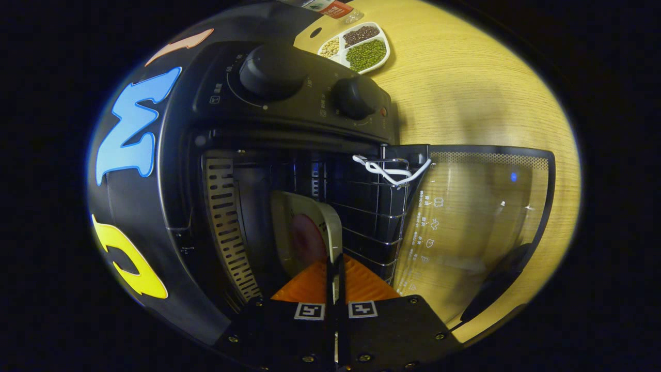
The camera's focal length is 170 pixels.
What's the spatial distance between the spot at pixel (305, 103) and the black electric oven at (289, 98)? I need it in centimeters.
1.1 cm

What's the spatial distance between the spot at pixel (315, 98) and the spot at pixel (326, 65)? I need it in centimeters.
3.9 cm

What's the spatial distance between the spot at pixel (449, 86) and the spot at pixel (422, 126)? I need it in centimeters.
6.5 cm

